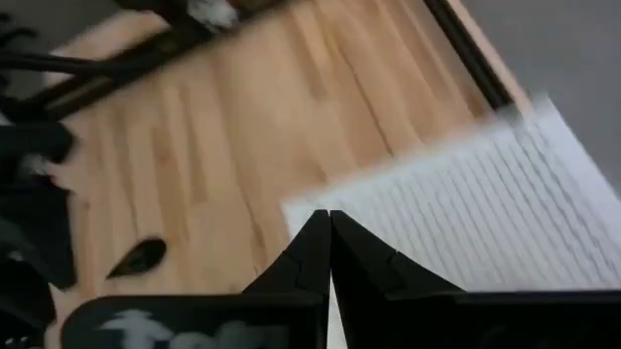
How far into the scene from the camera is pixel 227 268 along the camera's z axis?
45.2 cm

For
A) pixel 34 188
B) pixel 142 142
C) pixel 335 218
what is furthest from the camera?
pixel 142 142

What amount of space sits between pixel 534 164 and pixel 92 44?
2.593 feet

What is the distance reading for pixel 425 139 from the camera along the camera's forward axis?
429 mm

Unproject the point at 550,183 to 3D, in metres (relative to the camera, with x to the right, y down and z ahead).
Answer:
(0.172, 0.006, 0.237)

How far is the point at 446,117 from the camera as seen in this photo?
43.0 centimetres

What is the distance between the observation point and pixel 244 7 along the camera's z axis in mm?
559

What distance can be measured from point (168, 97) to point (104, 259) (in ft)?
0.953

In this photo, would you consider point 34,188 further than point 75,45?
No

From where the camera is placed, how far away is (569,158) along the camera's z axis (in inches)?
9.36

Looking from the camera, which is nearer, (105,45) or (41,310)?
(41,310)

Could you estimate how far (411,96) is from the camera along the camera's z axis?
0.451 metres

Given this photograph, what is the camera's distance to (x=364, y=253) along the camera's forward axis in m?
0.075

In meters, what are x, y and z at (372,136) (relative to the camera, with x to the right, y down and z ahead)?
(0.085, -0.052, 0.449)

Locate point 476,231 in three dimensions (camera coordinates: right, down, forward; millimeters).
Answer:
(121, 42, 241)

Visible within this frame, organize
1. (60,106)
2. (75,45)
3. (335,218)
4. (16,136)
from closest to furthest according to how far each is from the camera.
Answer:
(335,218) < (16,136) < (60,106) < (75,45)

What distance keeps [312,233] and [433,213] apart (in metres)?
0.192

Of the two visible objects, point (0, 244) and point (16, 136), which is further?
point (0, 244)

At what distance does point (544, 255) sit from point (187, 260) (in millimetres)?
424

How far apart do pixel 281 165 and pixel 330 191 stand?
0.204 meters

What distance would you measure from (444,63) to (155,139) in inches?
18.54

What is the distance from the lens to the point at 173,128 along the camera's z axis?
21.68 inches

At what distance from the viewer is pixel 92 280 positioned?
0.507 meters
